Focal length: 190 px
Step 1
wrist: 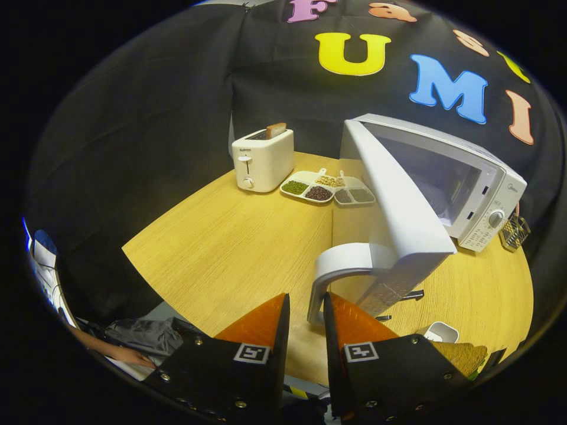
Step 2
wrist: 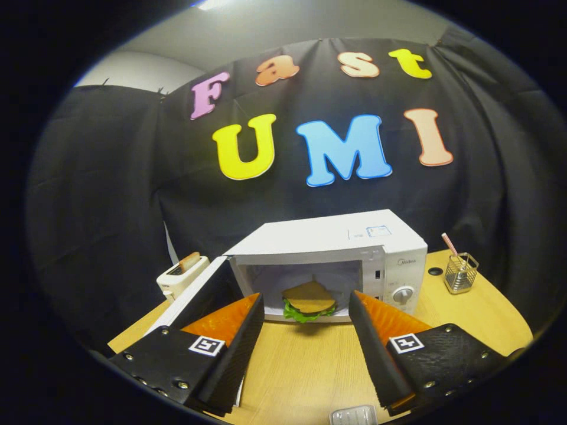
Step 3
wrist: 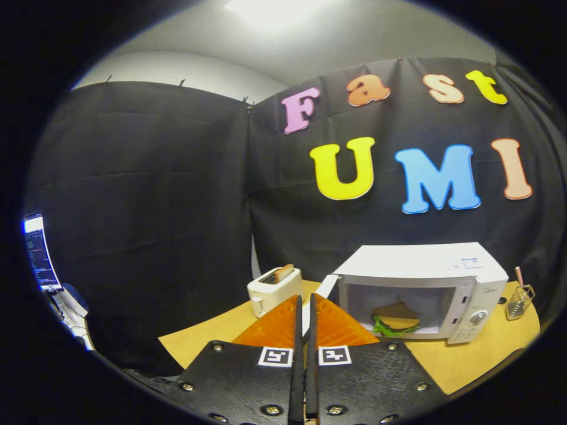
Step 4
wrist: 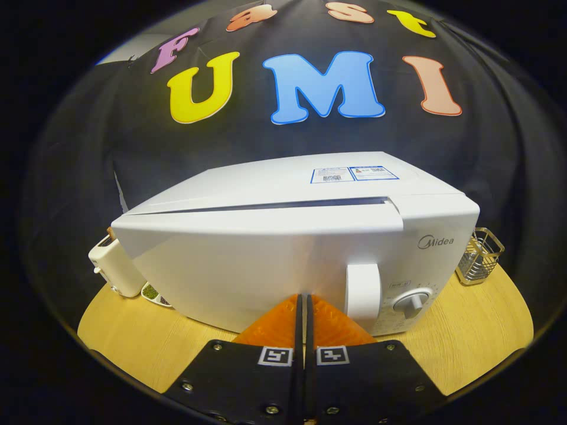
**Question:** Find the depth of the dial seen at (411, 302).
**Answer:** 0.129 meters

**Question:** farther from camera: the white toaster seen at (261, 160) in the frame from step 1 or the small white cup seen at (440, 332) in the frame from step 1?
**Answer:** the white toaster

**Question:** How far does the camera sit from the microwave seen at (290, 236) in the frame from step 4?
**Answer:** 0.113 meters

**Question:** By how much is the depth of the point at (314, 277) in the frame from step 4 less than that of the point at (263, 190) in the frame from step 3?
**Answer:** 0.972 meters

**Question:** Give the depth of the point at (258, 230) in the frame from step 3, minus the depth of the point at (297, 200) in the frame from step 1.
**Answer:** 0.606 meters

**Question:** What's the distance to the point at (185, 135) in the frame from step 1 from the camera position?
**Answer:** 0.707 meters

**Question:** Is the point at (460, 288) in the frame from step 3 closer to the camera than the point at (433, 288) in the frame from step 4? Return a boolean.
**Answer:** false

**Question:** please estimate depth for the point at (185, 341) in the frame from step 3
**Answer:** 0.422 meters

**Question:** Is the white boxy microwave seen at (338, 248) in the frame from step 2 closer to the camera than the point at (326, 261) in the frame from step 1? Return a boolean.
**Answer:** false

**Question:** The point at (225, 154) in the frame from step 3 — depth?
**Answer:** 1.021 meters

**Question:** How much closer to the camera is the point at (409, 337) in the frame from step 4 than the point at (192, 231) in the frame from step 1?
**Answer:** 0.244 meters

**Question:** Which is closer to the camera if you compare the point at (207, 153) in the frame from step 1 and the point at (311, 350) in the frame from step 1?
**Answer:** the point at (311, 350) in the frame from step 1

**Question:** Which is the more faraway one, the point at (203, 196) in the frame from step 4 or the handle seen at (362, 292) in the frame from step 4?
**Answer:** the point at (203, 196) in the frame from step 4

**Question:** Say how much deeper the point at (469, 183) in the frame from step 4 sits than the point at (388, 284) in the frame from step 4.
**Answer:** 0.287 meters

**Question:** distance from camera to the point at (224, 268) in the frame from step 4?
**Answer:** 0.144 meters

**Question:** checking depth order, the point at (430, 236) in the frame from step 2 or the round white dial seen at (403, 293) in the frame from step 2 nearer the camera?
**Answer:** the round white dial seen at (403, 293) in the frame from step 2

